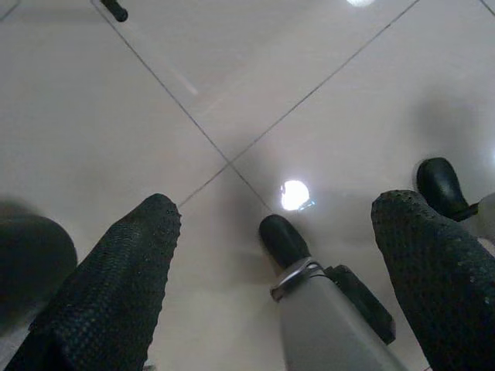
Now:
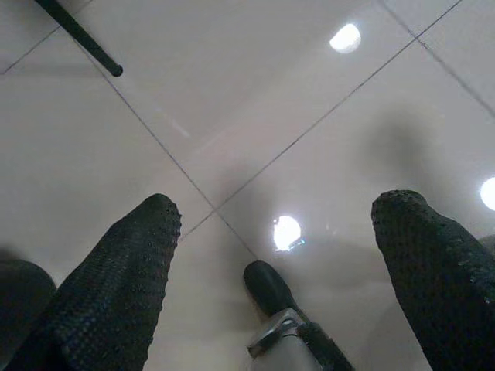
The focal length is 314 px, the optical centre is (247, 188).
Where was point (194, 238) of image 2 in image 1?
[208, 192]
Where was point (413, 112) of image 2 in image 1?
[440, 57]
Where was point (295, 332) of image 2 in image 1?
[322, 273]
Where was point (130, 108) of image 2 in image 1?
[137, 57]
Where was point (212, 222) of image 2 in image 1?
[226, 175]
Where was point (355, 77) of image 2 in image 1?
[378, 19]
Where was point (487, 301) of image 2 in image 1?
on the gripper
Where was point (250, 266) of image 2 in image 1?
[265, 220]
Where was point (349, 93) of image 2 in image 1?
[372, 37]
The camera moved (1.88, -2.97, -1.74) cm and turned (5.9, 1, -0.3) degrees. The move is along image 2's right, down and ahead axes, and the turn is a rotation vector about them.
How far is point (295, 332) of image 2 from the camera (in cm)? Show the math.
Same point in image 1: (322, 273)
Lens distortion: small
Without the rotation = (322, 273) rotated by (-5.9, -1, 0.3) degrees = (318, 309)
Parallax in x = 318 − 295 = 23 px
Pixels from centre = 318 − 247 = 71 px
Depth = (focal length × move right − pixels from centre × move ahead) ÷ parallax = (314 × 1.88 − 71 × (-1.74)) ÷ 23 = (590.32 − (-123.54)) ÷ 23 = 713.86 ÷ 23 = 31.0 cm
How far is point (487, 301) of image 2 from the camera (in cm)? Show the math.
Same point in image 1: it moves with the camera, so can't triangulate
Estimated depth ≈ 5.5 cm
